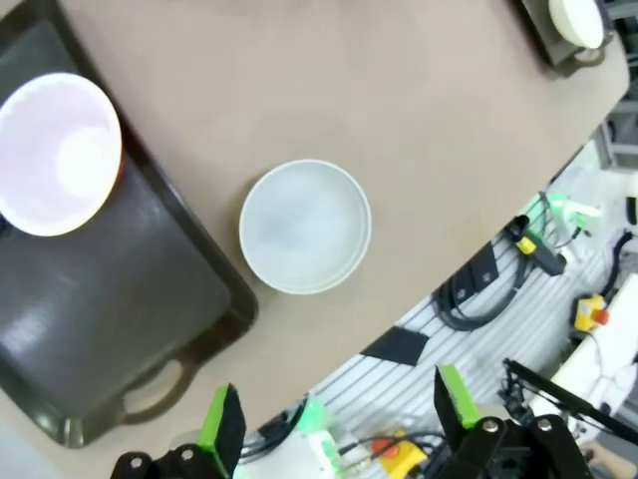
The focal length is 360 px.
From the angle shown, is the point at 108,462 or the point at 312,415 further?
the point at 312,415

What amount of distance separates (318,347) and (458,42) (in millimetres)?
379

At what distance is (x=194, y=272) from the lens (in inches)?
12.02

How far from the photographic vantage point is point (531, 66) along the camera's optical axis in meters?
0.381

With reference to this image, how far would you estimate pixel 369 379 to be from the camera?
0.598 meters

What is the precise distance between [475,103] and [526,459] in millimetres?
394

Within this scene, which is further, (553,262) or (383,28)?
(553,262)

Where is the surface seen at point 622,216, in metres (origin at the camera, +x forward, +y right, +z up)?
(0.544, 0.640, 0.064)

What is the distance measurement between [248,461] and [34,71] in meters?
0.539

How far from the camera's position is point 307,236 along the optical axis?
0.313 m

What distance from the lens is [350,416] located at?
60.1 cm

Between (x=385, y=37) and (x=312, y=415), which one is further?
(x=312, y=415)

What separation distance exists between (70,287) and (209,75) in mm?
226

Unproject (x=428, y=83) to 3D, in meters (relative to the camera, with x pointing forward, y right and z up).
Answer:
(0.350, 0.126, 0.177)

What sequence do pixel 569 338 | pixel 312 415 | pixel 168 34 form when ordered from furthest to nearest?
pixel 569 338 > pixel 312 415 > pixel 168 34

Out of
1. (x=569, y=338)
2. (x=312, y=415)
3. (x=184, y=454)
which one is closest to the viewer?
(x=184, y=454)

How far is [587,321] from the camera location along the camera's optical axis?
2.449ft

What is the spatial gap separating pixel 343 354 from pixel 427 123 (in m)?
0.268

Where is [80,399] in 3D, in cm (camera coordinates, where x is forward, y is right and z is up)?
(29.8, -24.0, -15.8)

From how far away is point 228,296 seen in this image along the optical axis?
320 mm

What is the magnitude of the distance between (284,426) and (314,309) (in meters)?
0.265

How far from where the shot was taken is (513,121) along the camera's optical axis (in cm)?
39.1

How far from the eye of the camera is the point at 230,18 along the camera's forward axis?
28.1 centimetres
